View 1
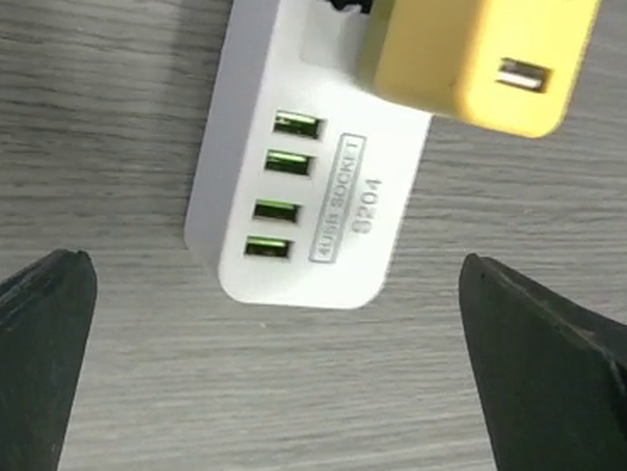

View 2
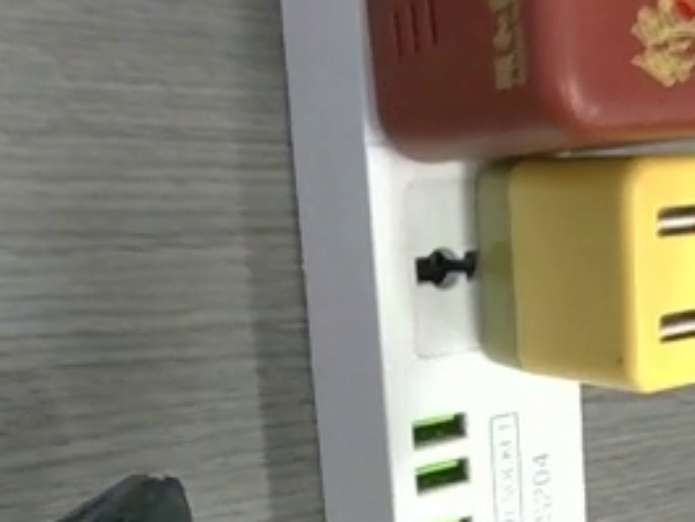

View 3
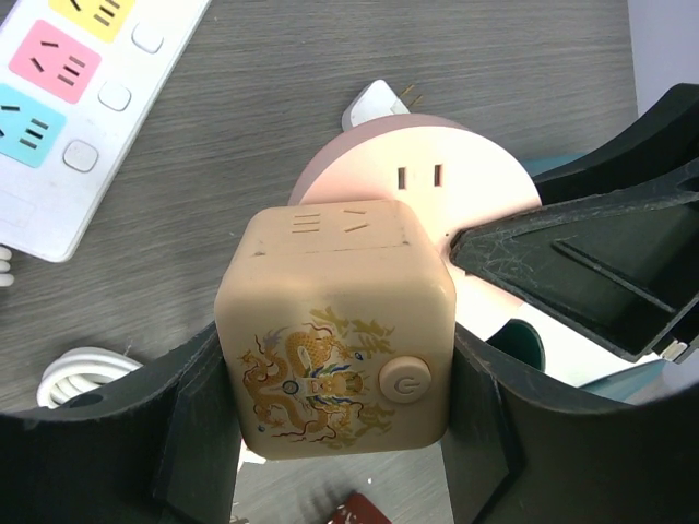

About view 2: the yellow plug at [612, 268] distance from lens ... 0.17 metres
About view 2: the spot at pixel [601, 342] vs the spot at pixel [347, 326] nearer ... the spot at pixel [601, 342]
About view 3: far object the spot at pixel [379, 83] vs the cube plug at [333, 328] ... the spot at pixel [379, 83]
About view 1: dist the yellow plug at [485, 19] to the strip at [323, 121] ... 0.05 metres
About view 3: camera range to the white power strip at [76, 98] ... 0.24 metres
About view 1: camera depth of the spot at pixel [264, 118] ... 0.15 metres
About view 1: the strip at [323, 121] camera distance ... 0.16 metres
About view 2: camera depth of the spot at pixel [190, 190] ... 0.21 metres
